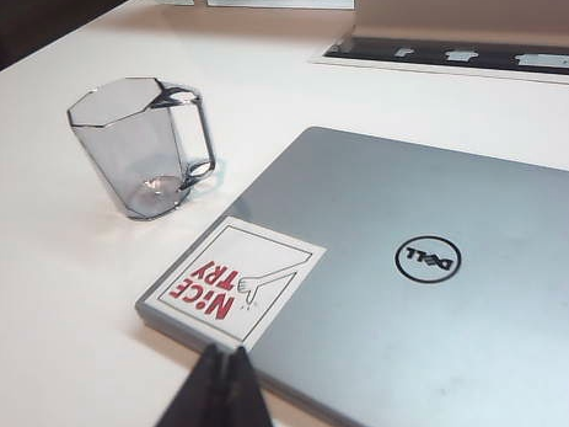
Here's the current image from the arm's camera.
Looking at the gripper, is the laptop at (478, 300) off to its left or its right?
Easy: right.

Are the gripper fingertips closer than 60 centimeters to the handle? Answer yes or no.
yes

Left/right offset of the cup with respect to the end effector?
Maybe 11.6 centimeters left.

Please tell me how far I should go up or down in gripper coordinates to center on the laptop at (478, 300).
The gripper should go 15.8 centimeters down.

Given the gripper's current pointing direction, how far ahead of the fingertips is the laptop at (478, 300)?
I'd say 16.8 centimeters.

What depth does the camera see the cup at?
Roughly 42.5 centimeters from the viewpoint.

